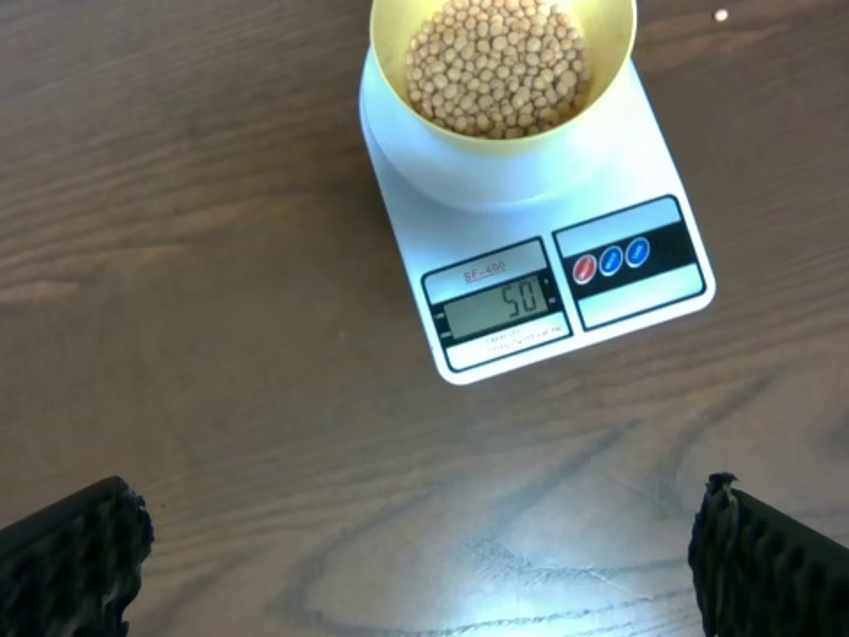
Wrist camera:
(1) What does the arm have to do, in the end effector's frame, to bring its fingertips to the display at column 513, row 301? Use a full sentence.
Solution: Move the gripper 47 mm right, 53 mm down and 207 mm forward.
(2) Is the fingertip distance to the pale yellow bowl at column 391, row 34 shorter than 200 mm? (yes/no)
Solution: no
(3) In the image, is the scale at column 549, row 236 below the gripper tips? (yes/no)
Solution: No.
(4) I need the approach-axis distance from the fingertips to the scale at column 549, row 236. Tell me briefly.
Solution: Close to 221 mm.
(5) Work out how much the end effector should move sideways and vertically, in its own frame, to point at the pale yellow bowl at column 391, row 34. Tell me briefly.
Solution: Move 16 mm left and 74 mm up.
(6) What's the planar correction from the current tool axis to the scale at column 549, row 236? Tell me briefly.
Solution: Go 66 mm right and 22 mm down.
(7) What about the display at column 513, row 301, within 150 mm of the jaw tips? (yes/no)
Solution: no
